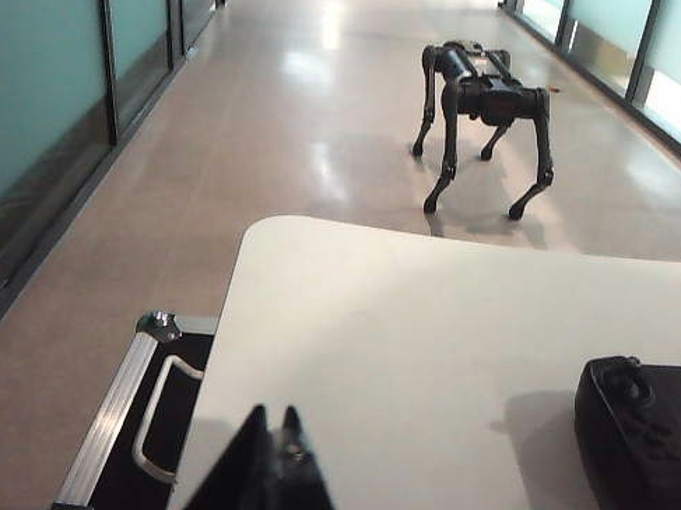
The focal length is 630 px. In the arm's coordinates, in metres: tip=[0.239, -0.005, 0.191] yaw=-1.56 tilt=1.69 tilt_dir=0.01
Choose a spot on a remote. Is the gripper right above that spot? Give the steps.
Remote: pixel (674, 428)
Where the gripper would land: below the image
Error right in the image: about 0.211 m
Error up in the image: about 0.211 m
Image right, in the arm's axes = (cos(yaw), sin(yaw)) = (cos(-1.56), sin(-1.56)) = (0.011, -1.000)
Image up, in the arm's axes = (-sin(yaw), cos(yaw)) = (1.000, 0.011)
Move = error right * image right + error up * image up = 0.211 * (0.011, -1.000) + 0.211 * (1.000, 0.011) = (0.213, -0.209) m
Target = tip + move = (0.239, -0.005) + (0.213, -0.209) = (0.452, -0.214) m
Distance to move = sqrt(0.213^2 + (-0.209)^2) = 0.298 m
Lined up (within 0.02 m)? 0.298 >= 0.02, so no
